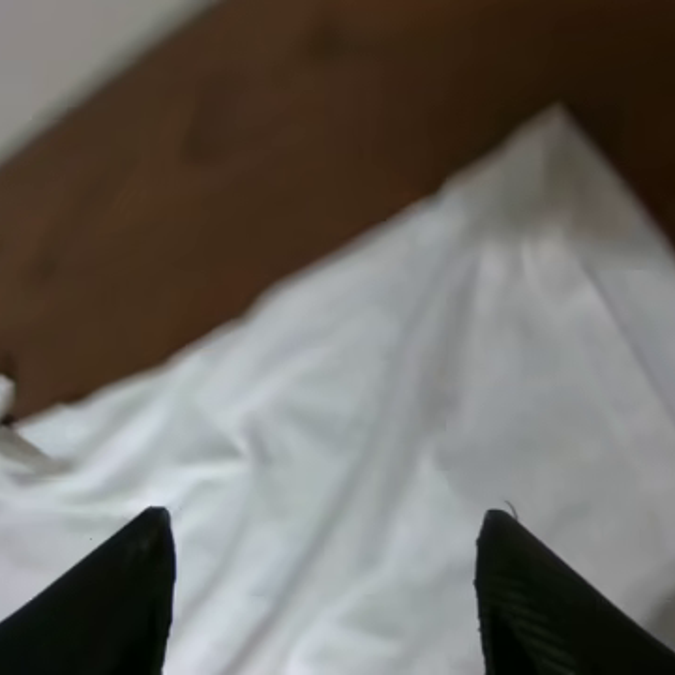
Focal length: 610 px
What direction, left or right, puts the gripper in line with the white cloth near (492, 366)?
Right.

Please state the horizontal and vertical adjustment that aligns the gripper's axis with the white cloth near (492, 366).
Right: 68 mm, down: 46 mm.

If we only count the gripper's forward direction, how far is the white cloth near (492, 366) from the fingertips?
153 mm.

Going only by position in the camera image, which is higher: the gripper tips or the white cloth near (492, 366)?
The white cloth near (492, 366).

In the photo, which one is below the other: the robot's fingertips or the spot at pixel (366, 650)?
The spot at pixel (366, 650).

